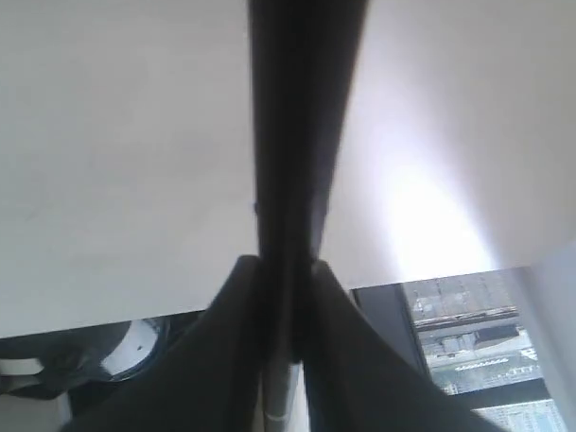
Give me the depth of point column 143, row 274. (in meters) about 0.293 m
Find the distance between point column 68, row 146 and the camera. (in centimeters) about 17.3 cm
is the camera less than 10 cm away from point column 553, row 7 no
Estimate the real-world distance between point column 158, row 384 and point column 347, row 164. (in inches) about 7.0 in
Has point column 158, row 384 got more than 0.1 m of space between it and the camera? no
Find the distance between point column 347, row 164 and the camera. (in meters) about 0.232 m
